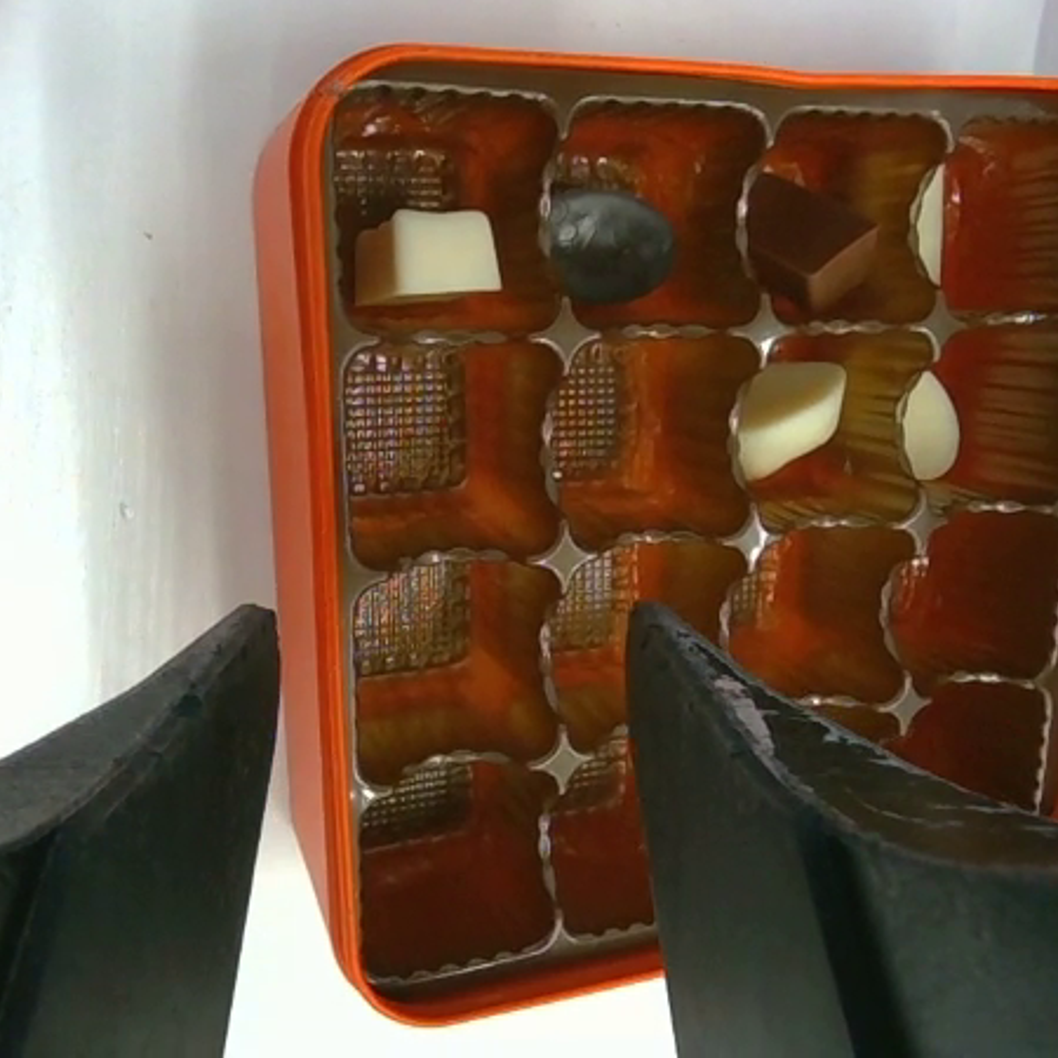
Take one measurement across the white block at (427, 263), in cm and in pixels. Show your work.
Physical size ~ 1.6 cm
Edges: (427, 212), (427, 299)
Size in the image = 299 - 212 = 87 px
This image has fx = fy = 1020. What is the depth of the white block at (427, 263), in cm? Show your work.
Depth = focal length * physical size / size in the image = 1020 * 1.6 / 87 = 18.8 cm
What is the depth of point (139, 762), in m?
0.09
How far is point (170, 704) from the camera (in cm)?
10.3
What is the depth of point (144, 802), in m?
0.08
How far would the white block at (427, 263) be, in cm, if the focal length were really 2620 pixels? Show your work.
Depth = focal length * physical size / size in the image = 2620 * 1.6 / 87 = 48.2 cm
